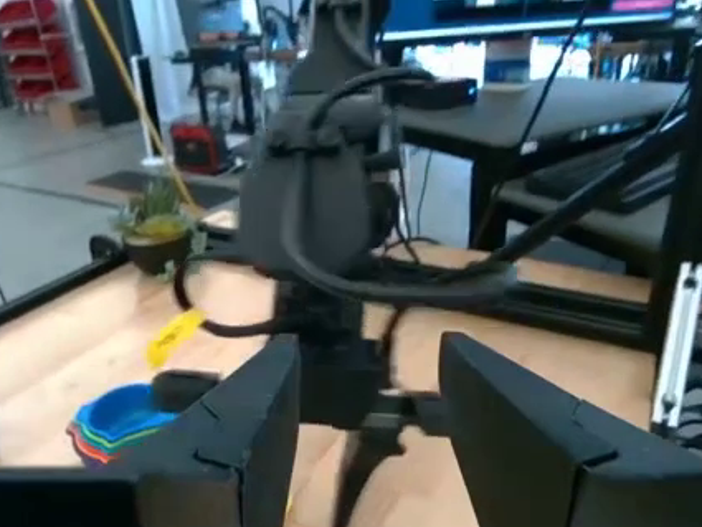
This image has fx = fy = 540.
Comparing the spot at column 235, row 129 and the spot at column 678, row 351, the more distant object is the spot at column 235, row 129.
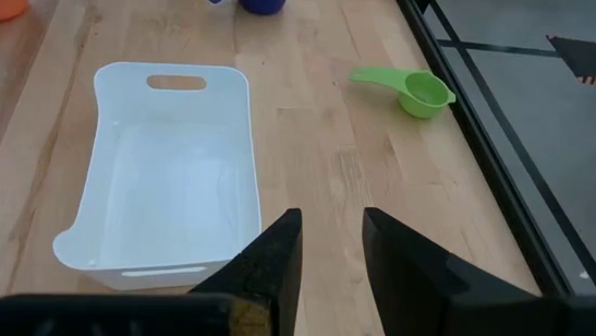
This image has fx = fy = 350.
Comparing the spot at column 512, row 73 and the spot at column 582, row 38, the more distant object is the spot at column 582, row 38.
